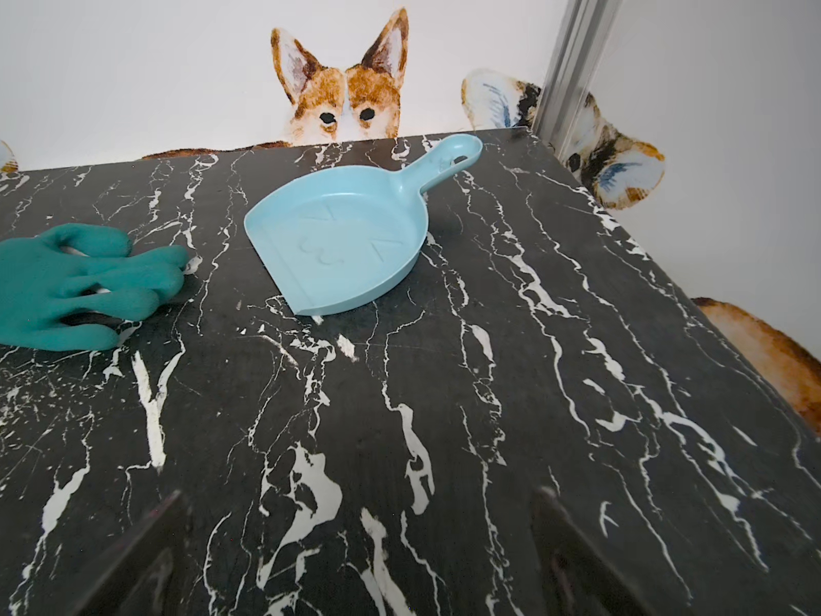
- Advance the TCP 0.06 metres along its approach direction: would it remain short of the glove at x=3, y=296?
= Yes
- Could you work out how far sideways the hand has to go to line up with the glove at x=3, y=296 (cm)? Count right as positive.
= -24.5
